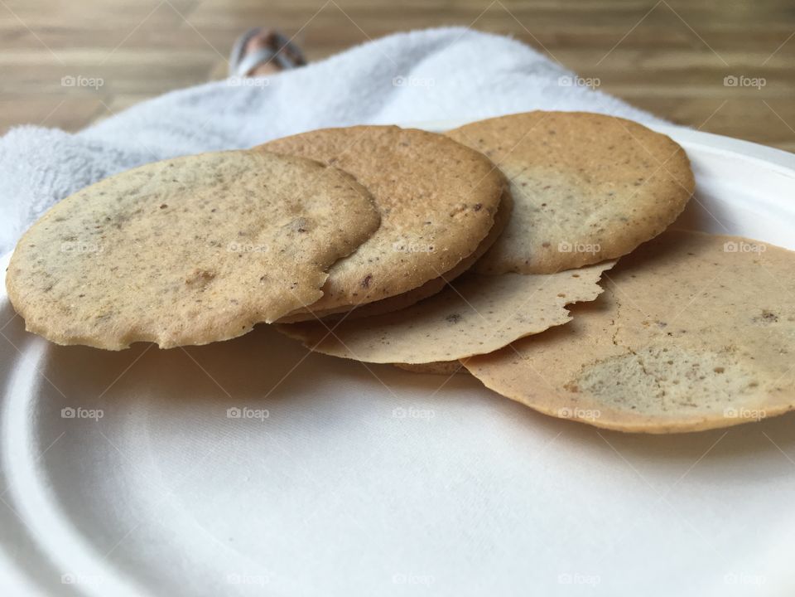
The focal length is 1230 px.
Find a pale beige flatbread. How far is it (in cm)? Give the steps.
Location: (188, 250)
Endpoints: (9, 290), (373, 207)
Apparent size = sqrt((373 - 9)^2 + (290 - 207)^2) = 373 px
Actual size ≈ 7.2 cm
Distance = focal length * actual size / apparent size = 1230 * 7.2 / 373 = 23.7 cm
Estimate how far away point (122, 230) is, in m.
0.24
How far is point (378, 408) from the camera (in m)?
0.23
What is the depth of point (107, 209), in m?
0.25
